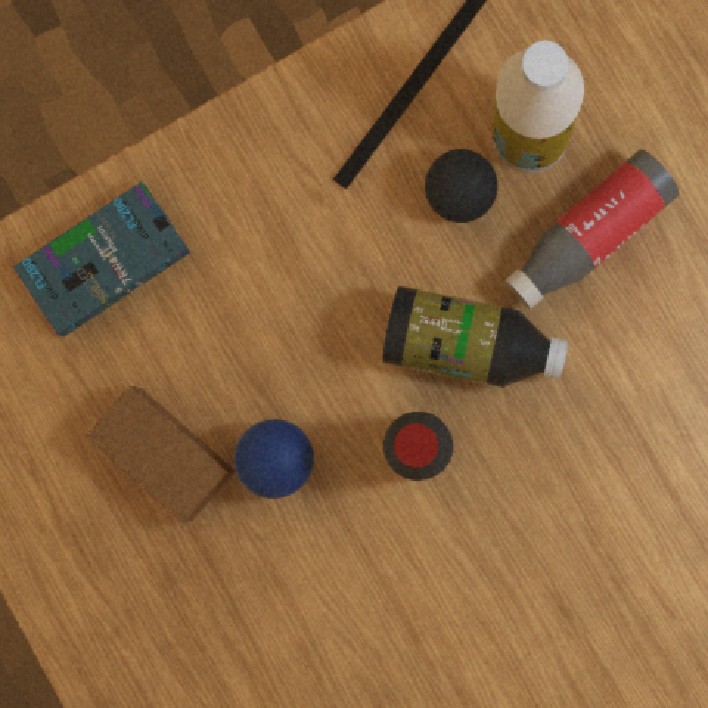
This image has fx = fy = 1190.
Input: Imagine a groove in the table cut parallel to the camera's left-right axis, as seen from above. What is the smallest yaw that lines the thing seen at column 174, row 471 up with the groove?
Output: 41 deg.
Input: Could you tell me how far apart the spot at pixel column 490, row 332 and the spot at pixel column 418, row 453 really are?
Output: 4.6 inches.
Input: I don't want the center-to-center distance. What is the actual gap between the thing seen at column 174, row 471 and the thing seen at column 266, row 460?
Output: 0.2 inches.
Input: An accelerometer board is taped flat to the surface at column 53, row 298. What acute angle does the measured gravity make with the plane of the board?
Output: 90 deg.
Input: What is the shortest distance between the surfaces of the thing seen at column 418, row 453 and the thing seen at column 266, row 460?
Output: 2.2 inches.
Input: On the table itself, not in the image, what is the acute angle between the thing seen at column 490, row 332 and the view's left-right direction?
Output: 12 deg.
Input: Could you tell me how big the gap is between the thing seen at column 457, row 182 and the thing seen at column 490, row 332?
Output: 2.3 inches.
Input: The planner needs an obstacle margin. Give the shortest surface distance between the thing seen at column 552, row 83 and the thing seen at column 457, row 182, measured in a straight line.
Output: 0.5 inches.
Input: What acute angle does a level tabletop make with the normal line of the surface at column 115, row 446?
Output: 90 deg.
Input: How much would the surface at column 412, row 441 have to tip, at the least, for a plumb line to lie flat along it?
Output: 90 deg.
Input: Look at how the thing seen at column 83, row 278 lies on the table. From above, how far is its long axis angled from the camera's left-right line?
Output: 34 deg.
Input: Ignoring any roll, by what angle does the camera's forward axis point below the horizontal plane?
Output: 83 deg.
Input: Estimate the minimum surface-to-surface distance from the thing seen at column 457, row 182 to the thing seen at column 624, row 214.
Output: 1.7 inches.
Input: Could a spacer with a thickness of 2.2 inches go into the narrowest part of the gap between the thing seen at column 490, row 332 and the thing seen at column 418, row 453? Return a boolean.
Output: False
